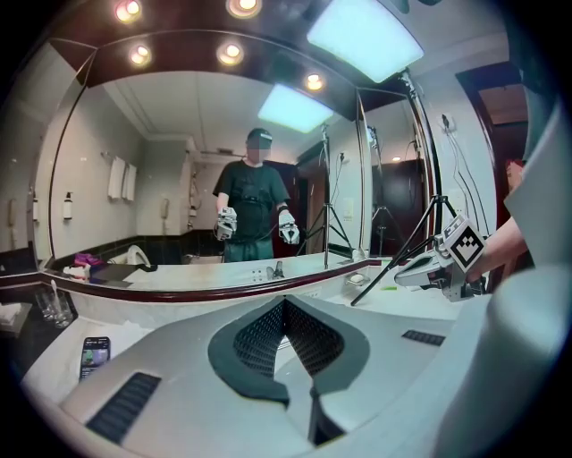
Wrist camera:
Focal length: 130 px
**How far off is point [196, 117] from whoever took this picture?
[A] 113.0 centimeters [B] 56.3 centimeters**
A

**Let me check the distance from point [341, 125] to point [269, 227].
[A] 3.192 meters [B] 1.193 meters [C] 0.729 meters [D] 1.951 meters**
B

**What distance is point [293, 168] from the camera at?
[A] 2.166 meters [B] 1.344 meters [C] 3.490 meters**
A

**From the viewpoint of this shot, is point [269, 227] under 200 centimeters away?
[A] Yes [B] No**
A

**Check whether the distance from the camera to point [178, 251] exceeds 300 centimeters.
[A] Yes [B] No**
B

